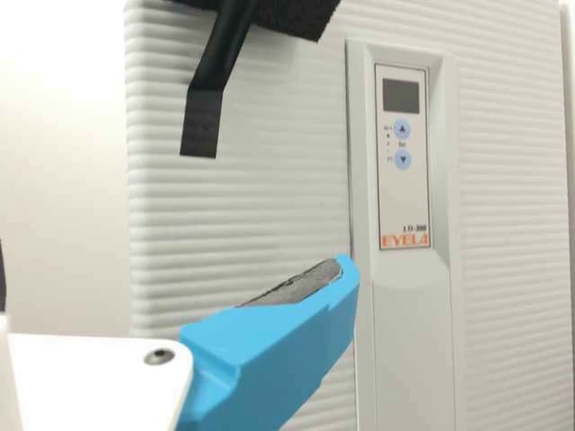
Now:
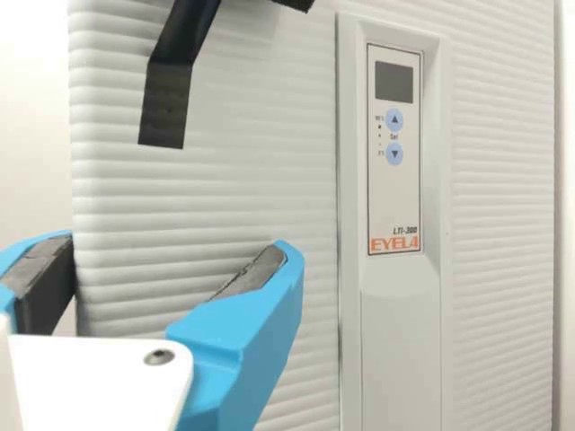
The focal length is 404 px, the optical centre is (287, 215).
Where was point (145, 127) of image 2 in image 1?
[186, 142]
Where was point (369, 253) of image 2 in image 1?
[381, 248]
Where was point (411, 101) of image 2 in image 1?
[417, 112]
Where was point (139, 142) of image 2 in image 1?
[181, 154]
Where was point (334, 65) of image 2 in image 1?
[345, 84]
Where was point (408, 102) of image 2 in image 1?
[415, 113]
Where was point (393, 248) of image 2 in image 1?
[404, 244]
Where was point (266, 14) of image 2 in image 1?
[284, 45]
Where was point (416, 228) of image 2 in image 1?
[425, 226]
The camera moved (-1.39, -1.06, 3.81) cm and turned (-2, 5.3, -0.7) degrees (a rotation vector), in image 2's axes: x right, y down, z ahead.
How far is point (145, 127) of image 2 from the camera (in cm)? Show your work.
Match in image 1: (186, 142)
Lens distortion: small
With the camera's turn undone = (186, 142) rotated by (2, -5.3, 0.7) degrees = (145, 124)
Shift in y = 124 - 127 = -3 px, too small to triangulate
Estimated depth ≈ 21.0 cm
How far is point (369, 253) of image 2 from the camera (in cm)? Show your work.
Match in image 1: (381, 248)
Lens distortion: small
With the camera's turn undone = (381, 248) rotated by (2, -5.3, 0.7) degrees = (342, 234)
Shift in x = 342 - 369 = -27 px
Pixels from centre = 342 - 287 = 55 px
Depth = (focal length · move right - pixels from centre · move ahead) / shift = (404 · (-1.39) - 55 · 3.81) / (-27) = (-561.56 - 209.55) / (-27) = -771.11 / (-27) = 28.6 cm
